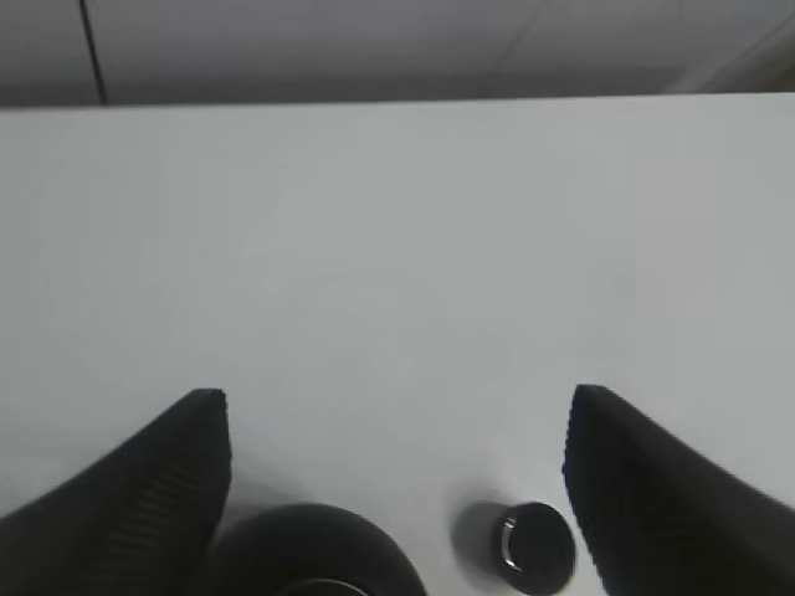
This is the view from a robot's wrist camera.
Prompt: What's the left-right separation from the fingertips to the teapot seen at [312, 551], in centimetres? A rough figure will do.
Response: Lining my fingers up with the teapot seen at [312, 551] takes a sideways move of 4cm to the left.

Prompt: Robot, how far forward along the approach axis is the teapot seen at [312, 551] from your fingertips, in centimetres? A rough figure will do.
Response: In the gripper's forward direction, the gap from the tips to the teapot seen at [312, 551] measures 12cm.

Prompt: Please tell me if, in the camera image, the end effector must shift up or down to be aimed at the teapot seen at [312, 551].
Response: In the wrist camera image, pointing straight at the teapot seen at [312, 551] requires the gripper to move down.

